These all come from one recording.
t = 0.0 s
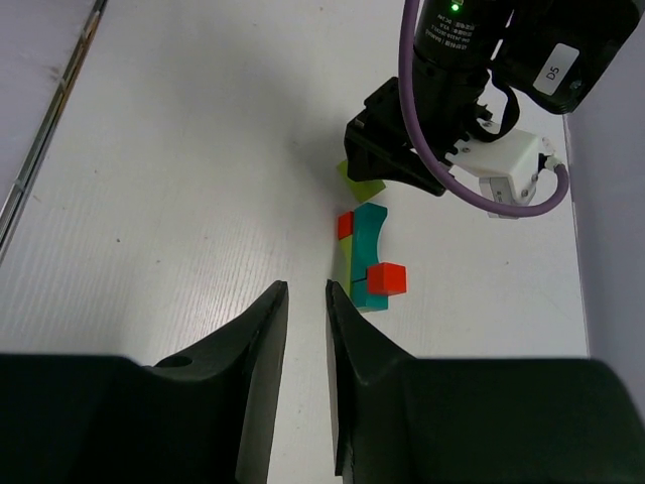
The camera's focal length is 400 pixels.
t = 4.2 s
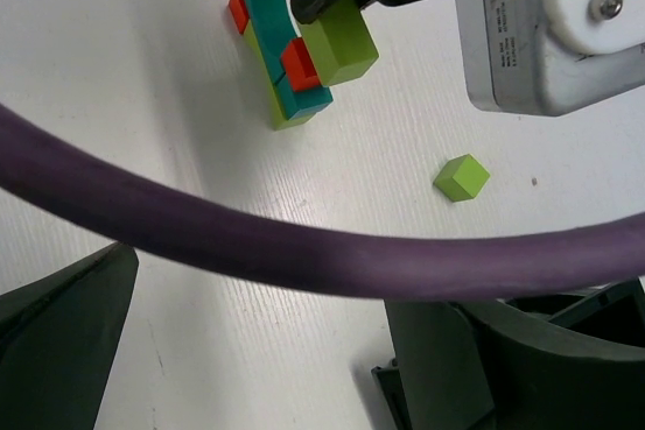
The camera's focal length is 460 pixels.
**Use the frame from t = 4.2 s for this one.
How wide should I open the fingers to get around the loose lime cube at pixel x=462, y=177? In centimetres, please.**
3.4

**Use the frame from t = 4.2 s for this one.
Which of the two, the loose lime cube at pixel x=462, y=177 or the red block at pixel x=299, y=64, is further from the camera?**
loose lime cube

